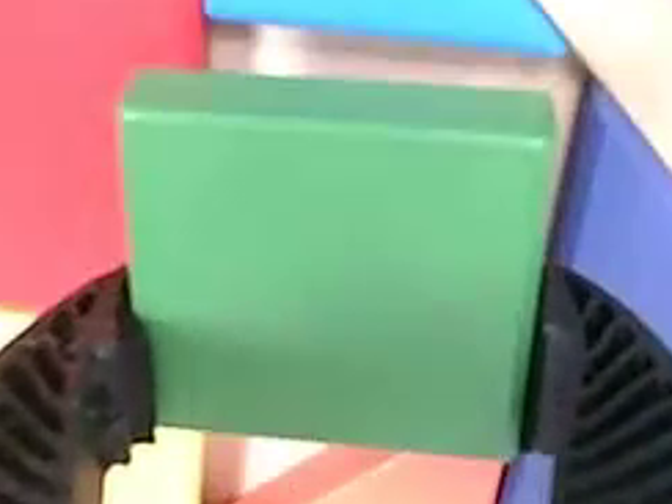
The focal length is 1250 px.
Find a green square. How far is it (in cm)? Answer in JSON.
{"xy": [334, 235], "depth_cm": 11.3}
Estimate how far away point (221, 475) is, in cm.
15.9
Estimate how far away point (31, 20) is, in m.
0.126
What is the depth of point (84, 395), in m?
0.109
